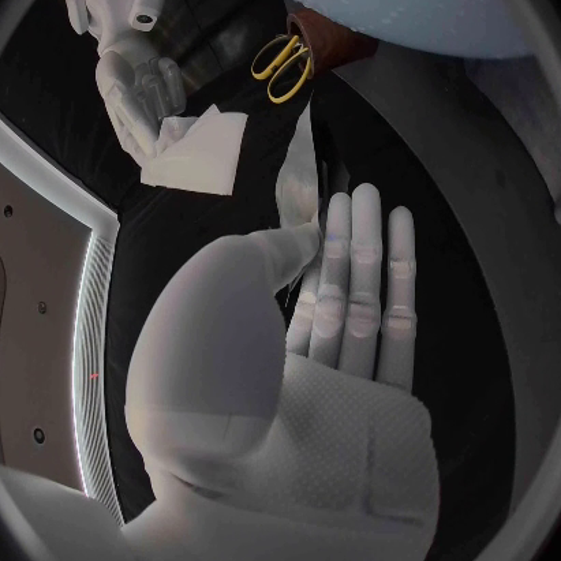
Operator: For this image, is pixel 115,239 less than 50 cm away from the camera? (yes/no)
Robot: no
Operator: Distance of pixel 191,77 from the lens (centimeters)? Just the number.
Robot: 71.0
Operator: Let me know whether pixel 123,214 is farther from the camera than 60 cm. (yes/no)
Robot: yes
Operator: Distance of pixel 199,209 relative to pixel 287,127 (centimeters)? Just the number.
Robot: 50.6
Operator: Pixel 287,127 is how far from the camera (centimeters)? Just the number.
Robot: 71.2
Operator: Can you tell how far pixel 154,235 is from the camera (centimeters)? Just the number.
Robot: 88.5
